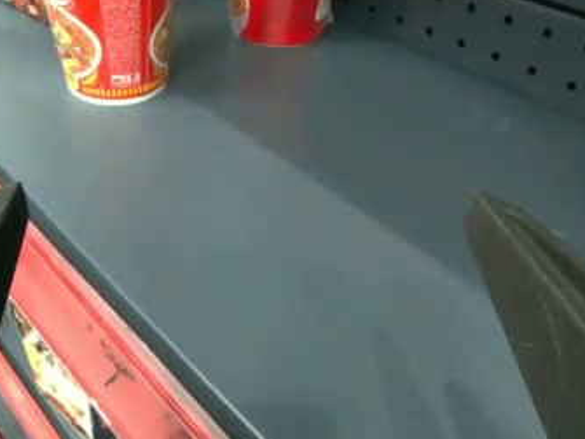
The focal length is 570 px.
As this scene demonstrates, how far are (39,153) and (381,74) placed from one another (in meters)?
0.252

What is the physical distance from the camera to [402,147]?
37.4 centimetres

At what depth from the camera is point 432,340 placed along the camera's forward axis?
0.264 metres

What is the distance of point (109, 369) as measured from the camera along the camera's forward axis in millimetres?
253

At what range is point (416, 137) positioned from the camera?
383 millimetres

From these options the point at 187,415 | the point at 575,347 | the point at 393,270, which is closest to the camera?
the point at 575,347

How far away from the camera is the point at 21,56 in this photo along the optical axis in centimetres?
41.2

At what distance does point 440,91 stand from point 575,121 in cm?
8.5

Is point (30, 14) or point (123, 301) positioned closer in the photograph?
point (123, 301)

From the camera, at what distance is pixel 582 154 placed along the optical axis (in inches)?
14.79

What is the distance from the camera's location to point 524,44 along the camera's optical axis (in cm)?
39.6

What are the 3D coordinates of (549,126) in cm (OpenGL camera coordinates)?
(16.2, 5.9, -39.3)

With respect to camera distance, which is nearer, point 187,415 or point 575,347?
point 575,347

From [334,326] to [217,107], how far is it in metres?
0.191

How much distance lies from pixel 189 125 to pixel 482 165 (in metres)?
0.184

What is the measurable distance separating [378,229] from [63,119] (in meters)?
0.213

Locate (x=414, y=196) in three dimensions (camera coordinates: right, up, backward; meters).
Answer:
(0.068, 0.013, -0.338)

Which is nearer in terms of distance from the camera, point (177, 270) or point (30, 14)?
point (177, 270)

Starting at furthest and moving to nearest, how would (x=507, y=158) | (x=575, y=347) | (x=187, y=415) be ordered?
(x=507, y=158)
(x=187, y=415)
(x=575, y=347)

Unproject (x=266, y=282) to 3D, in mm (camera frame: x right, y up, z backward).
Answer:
(-13, -31, -278)

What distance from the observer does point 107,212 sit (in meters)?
0.302

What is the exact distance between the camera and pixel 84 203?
0.305 meters
